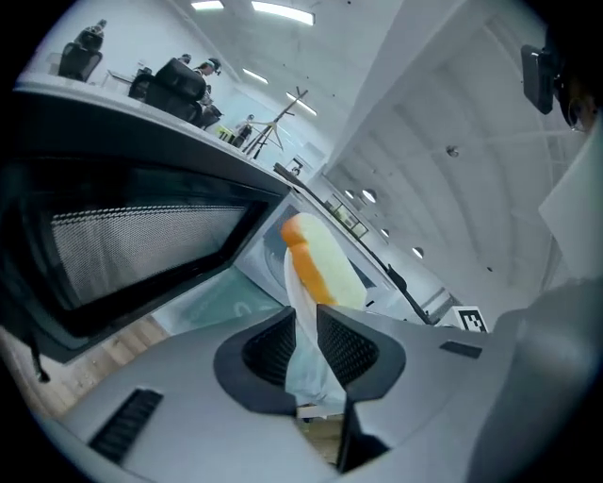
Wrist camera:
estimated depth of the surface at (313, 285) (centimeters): 12.4
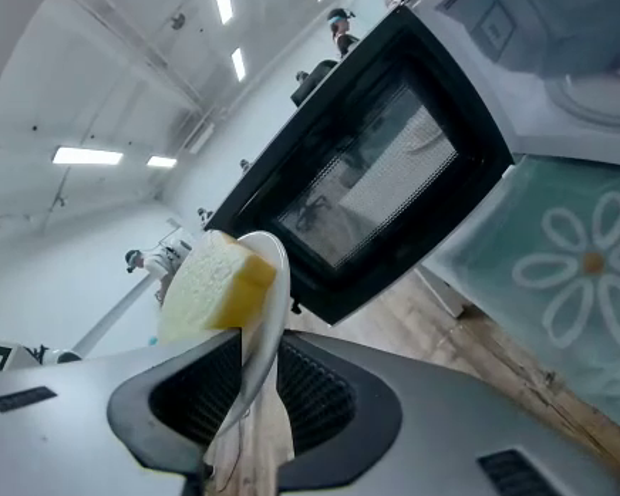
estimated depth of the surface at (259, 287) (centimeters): 11.3
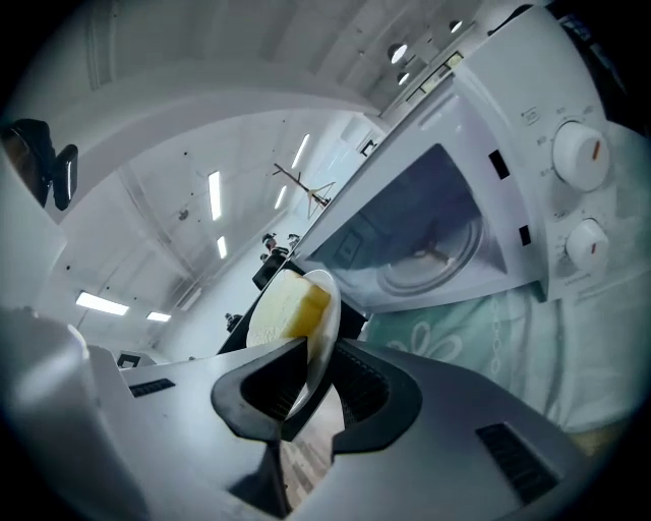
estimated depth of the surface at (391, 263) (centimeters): 35.5
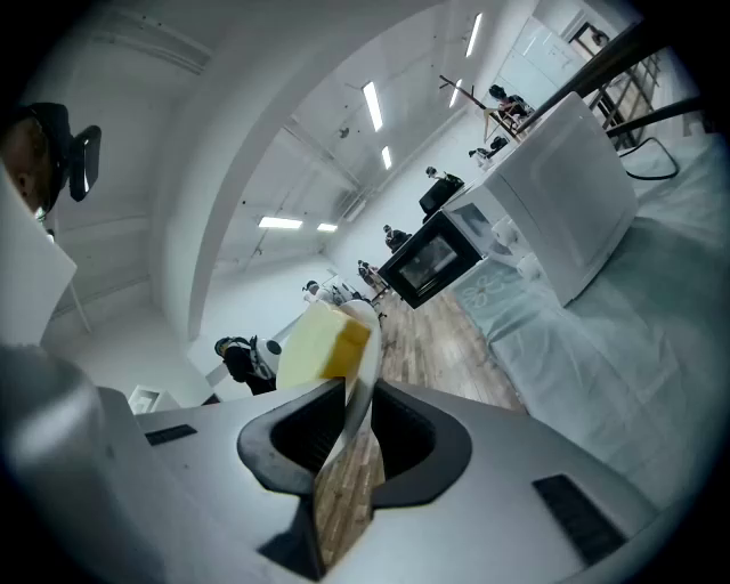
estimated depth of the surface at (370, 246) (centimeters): 536.6
